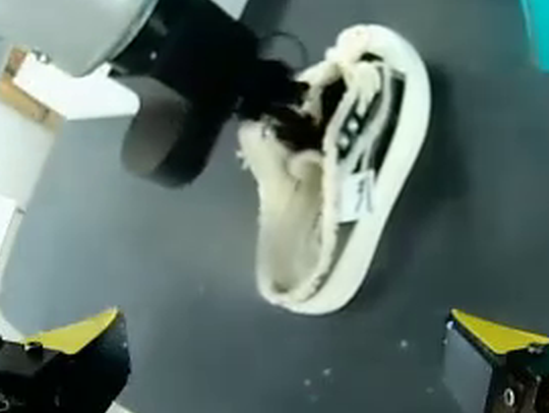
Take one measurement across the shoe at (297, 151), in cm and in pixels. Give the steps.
Actual size ≈ 13.0 cm
Endpoints: (241, 127), (398, 195)
Apparent size = √((398 − 241)² + (195 − 127)²) = 171 px
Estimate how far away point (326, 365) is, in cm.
31.1
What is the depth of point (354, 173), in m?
0.309
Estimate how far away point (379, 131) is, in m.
0.319
